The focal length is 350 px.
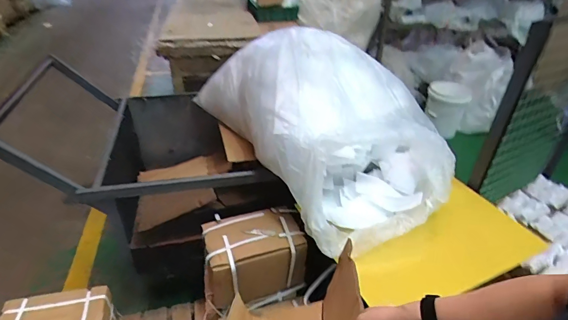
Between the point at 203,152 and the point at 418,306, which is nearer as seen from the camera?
the point at 418,306

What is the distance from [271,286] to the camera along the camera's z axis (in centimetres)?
116.1

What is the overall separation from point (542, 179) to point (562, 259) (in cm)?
48.7

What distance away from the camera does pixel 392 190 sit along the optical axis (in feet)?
3.81

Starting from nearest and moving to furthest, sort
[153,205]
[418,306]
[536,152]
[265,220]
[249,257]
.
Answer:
[418,306], [249,257], [265,220], [153,205], [536,152]

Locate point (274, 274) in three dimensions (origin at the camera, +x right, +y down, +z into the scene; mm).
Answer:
(-31, 371, 1137)

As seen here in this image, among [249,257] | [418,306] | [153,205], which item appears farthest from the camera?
[153,205]

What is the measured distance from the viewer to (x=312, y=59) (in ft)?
3.85

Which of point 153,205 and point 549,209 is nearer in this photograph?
point 153,205

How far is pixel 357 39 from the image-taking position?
8.970ft

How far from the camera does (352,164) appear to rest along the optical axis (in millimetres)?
1188

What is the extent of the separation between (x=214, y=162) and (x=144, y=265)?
520 millimetres

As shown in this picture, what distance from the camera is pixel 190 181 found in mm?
1170

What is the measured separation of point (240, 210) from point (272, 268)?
12.83 inches

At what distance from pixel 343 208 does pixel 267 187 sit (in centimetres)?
28.2

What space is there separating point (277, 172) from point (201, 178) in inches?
10.99

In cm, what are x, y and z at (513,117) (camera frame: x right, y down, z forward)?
(78.6, -14.5, 119.4)

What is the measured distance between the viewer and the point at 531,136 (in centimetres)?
136.8

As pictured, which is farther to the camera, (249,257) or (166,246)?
(166,246)

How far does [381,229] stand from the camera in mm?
1012

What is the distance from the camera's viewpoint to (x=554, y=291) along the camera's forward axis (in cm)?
42.8

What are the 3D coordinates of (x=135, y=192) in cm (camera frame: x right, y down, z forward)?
(-47.9, 10.5, 112.4)

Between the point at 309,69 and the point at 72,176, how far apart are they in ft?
7.10
